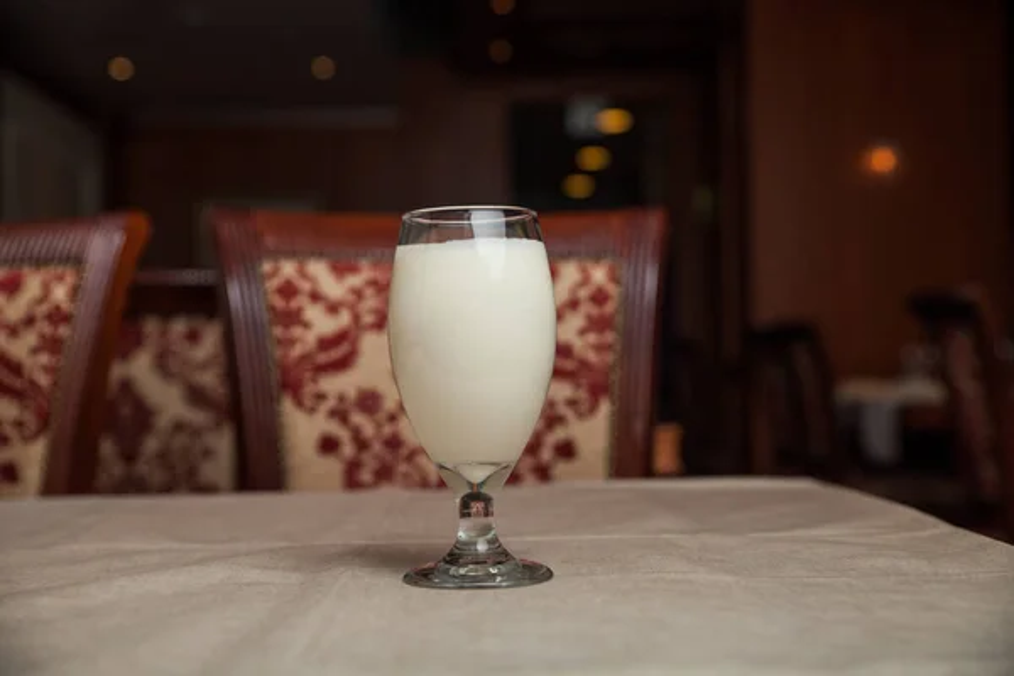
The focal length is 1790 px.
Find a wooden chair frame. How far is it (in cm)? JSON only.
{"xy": [379, 244], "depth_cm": 196.0}
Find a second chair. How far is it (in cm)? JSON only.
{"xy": [347, 355], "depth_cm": 193.0}
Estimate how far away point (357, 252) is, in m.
1.958
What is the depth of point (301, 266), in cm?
193.7
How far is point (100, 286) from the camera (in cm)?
186.2
